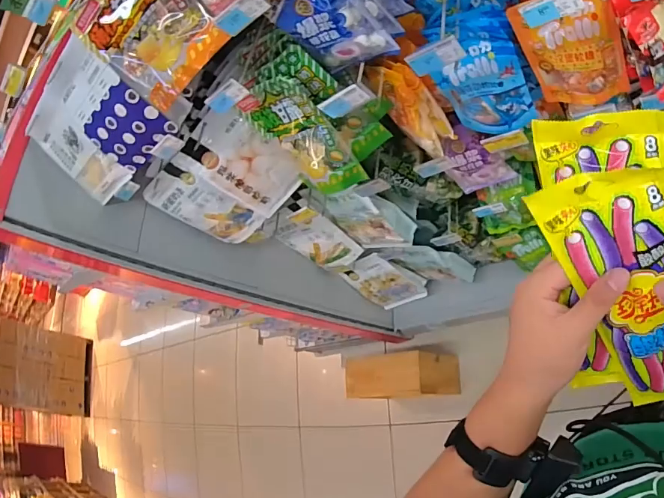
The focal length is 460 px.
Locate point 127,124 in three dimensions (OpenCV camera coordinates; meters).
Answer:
(-0.394, -0.225, 0.772)

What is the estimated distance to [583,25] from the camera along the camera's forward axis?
563 mm

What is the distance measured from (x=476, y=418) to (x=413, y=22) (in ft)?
2.322

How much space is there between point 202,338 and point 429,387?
1.912 m

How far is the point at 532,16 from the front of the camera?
1.639 feet

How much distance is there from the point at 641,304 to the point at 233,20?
1.886 ft

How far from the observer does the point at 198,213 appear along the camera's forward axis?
1.107 meters

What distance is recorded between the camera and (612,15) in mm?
530

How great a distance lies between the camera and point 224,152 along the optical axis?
95.0 cm

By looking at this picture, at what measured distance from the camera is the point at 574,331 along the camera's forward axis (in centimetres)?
29.2

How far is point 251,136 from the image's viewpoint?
0.926 m

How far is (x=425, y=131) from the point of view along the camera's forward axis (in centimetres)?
83.2

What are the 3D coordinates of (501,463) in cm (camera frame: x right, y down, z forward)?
(13.2, 17.9, 33.2)

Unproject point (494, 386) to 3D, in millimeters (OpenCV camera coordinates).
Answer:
(126, 110, 337)

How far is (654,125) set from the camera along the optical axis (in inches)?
9.79

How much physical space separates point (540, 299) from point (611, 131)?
0.136m
